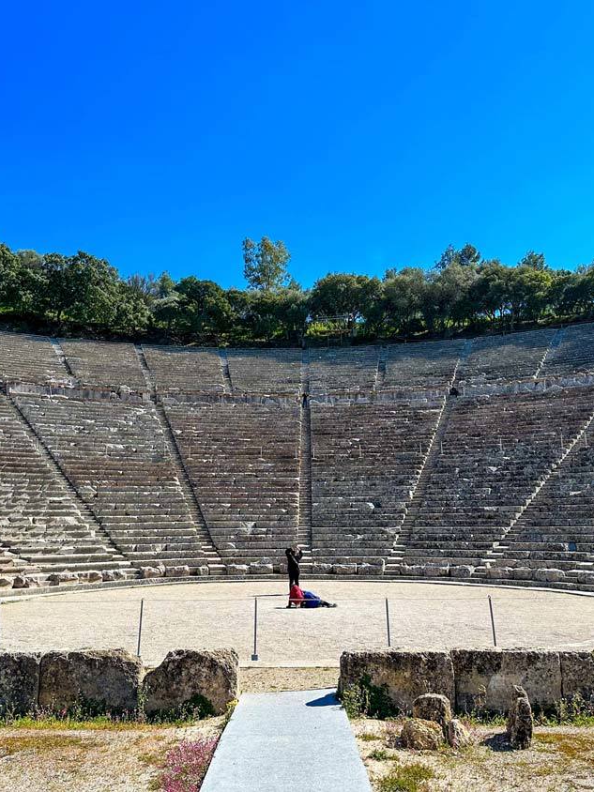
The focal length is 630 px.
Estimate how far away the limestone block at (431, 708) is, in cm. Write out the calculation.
Opposite edges: (410, 713), (452, 713)
Actual span ≈ 33.3 cm
Apparent span = 452 − 410 = 42 px
Distance = focal length × actual span / apparent span = 630 × 33.3 / 42 = 499.5 cm
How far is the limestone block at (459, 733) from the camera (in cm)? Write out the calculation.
Opposite edges: (457, 718), (457, 748)
Actual span ≈ 22.4 cm
Apparent span = 748 − 718 = 30 px
Distance = focal length × actual span / apparent span = 630 × 22.4 / 30 = 470.4 cm
